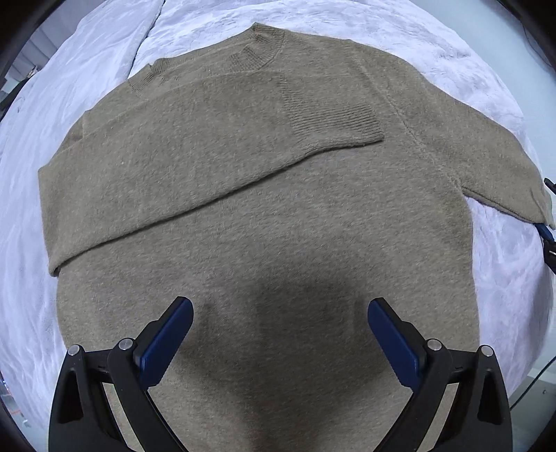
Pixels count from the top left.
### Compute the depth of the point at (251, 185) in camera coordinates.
Around 159 millimeters

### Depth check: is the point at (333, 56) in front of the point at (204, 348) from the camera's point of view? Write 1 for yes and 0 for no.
0

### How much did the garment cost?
I can't tell its price from the photo.

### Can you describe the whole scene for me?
A greyish-brown long-sleeved garment is spread out on a pale, wrinkled sheet, with one sleeve folded across its upper part and the other stretched out to the right. Two black gripper fingers reach in from the bottom edge, and some dark items show at the right edge.

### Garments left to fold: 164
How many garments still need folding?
164 garments

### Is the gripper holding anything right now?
No, the black fingers at the bottom of the view look open and empty.

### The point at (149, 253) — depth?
Around 151 millimeters

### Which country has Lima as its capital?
Peru

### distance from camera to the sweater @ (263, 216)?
Around 156 millimeters

